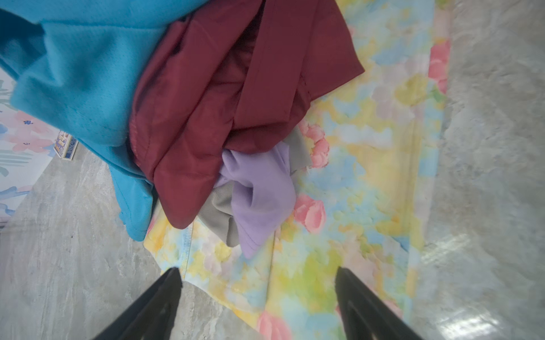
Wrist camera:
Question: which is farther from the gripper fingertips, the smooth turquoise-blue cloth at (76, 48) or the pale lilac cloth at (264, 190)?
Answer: smooth turquoise-blue cloth

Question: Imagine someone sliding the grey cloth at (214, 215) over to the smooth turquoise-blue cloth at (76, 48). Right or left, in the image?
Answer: left

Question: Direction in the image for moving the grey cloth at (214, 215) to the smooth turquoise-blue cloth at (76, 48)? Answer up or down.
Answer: up

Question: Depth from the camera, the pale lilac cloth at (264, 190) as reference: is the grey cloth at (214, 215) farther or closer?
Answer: farther

